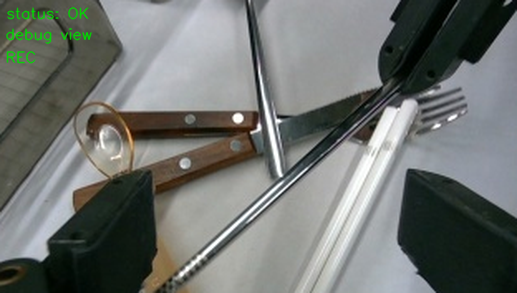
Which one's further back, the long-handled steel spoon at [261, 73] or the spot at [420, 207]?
The long-handled steel spoon at [261, 73].
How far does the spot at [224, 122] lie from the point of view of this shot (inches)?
7.8 in.
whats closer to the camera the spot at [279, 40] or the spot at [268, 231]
Closer: the spot at [268, 231]
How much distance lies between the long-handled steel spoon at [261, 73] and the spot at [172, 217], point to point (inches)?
The distance is about 3.7 in.
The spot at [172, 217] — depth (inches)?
Approximately 7.2 in.
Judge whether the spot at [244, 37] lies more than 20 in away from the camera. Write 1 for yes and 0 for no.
0
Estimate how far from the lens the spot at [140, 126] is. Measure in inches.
Estimated at 7.9 in.
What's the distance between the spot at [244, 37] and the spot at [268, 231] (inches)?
Just about 5.2 in.
